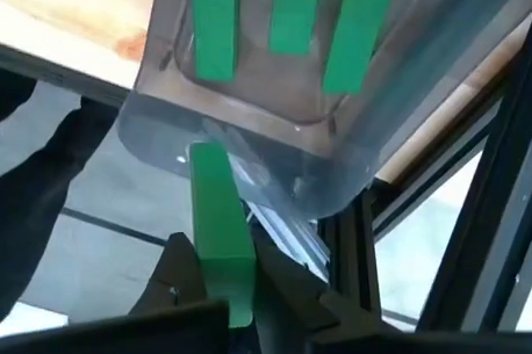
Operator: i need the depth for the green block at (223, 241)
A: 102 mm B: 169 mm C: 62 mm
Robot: A
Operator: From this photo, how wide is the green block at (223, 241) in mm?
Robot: 16 mm
